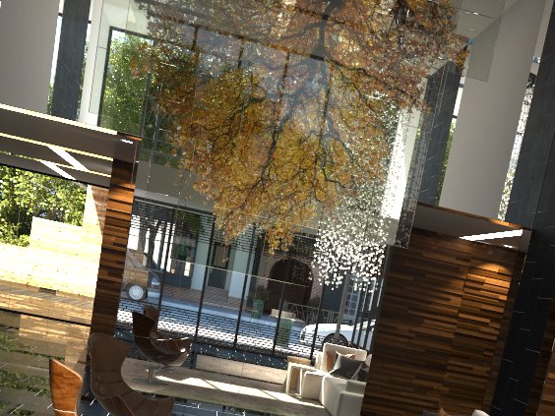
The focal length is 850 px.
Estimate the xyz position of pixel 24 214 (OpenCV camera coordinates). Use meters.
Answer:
(-5.04, 0.22, 18.30)

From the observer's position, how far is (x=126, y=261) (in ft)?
30.8

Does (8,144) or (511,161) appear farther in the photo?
(8,144)

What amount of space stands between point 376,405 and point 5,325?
686cm

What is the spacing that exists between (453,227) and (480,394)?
9.10 feet

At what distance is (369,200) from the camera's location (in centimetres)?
870

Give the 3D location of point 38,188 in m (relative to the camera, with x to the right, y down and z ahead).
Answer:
(-4.72, -0.29, 18.37)

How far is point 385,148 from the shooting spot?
8.75m

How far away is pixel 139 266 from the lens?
9390mm

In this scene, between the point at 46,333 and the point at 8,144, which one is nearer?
the point at 8,144

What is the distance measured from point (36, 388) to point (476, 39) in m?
5.80

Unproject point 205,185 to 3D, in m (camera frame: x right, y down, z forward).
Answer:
(-0.68, -0.19, 8.58)

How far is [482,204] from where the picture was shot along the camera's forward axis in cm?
974

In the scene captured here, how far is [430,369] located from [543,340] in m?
4.09

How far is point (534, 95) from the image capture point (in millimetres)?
9853

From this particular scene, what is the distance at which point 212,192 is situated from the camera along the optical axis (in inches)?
338

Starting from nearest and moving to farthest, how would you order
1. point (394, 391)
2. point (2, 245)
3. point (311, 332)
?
point (311, 332)
point (394, 391)
point (2, 245)

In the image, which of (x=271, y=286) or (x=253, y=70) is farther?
(x=271, y=286)

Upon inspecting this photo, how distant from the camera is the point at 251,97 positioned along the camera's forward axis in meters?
8.67

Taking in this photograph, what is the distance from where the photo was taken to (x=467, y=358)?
12.6 metres

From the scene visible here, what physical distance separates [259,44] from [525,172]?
3.27 m

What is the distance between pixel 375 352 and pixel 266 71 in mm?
5203

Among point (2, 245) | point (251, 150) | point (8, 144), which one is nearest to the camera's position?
point (251, 150)
